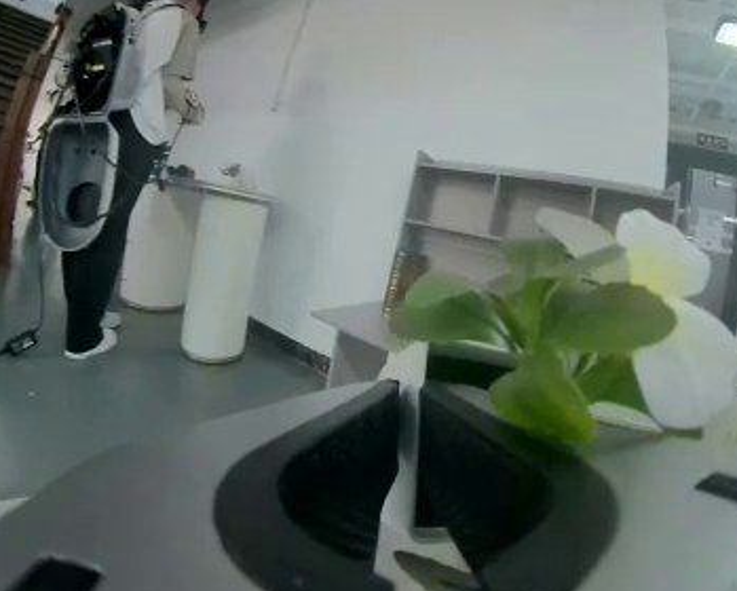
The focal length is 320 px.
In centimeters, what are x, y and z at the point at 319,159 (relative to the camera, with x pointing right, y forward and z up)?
(-25.2, 147.9, 66.7)

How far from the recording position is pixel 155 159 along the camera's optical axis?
1.080 m

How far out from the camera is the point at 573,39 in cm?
82.2

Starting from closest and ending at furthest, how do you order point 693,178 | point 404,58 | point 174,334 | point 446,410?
1. point 446,410
2. point 404,58
3. point 174,334
4. point 693,178

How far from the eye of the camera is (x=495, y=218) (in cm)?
99.6

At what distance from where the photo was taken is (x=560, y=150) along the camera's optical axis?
3.004ft

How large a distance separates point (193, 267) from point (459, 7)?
1.684 m

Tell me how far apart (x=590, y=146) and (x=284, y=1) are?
2.286 metres

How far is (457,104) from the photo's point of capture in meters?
1.101

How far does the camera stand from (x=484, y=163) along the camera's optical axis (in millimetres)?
1066

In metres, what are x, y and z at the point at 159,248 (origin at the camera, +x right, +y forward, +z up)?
(-1.144, 1.592, 0.219)

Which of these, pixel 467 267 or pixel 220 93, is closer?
pixel 467 267

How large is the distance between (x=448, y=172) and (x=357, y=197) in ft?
1.502

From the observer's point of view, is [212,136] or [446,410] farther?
[212,136]

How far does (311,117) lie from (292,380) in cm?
130.7

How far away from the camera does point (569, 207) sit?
0.917 metres

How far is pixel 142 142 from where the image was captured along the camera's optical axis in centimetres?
99.3

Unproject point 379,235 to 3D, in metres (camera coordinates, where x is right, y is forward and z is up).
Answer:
(0.043, 1.319, 0.251)

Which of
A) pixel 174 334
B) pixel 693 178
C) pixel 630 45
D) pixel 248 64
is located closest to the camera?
pixel 630 45

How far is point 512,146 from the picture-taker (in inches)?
39.62

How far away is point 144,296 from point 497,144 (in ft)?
6.320

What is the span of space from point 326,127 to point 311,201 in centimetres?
39.0

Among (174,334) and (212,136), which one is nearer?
(174,334)
